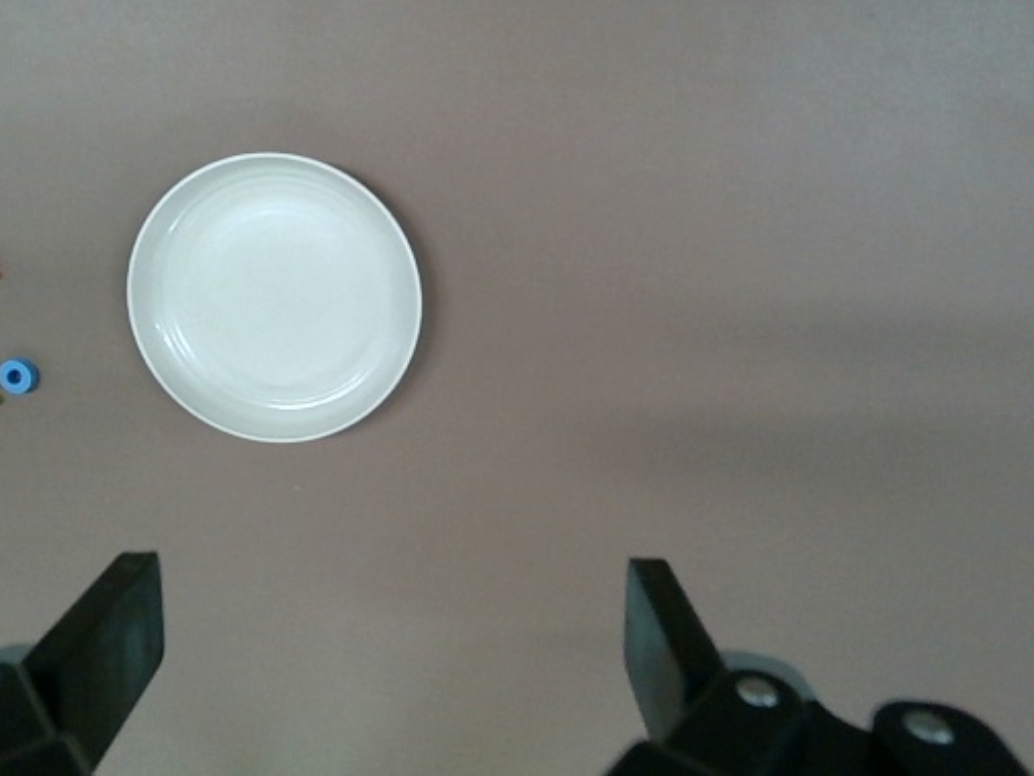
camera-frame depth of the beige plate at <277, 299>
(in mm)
about 552 mm
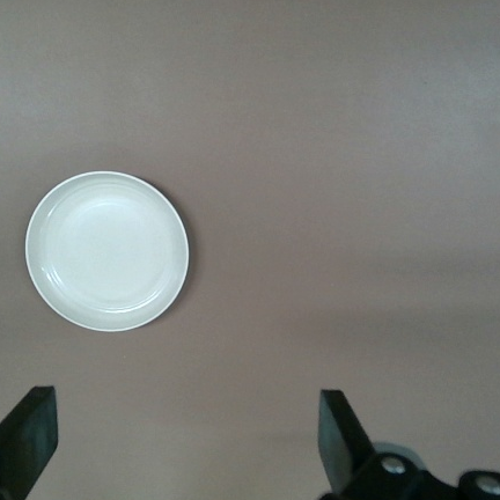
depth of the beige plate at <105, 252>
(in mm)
about 564 mm
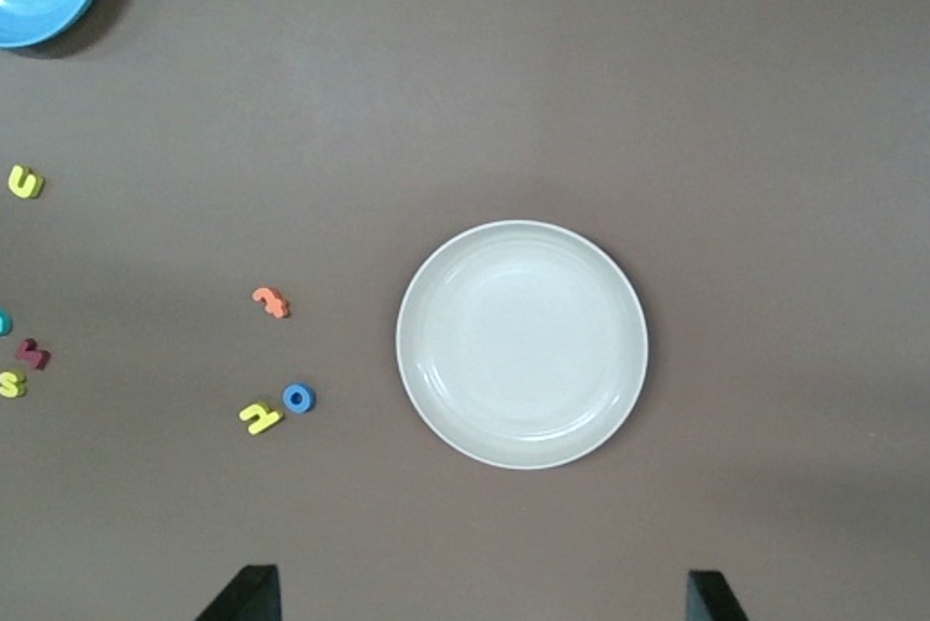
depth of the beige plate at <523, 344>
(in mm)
about 562 mm
